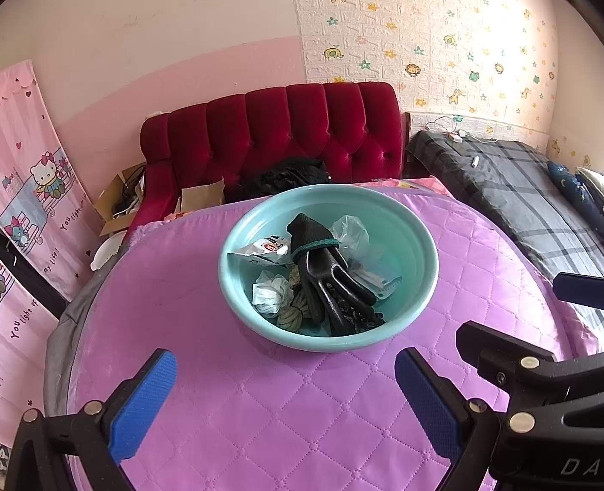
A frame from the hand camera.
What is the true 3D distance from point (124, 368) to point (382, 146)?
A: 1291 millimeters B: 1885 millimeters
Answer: A
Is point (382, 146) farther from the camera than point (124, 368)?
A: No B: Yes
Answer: B
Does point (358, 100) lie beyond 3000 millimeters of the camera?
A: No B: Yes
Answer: A
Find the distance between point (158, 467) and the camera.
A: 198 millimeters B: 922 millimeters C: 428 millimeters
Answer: A
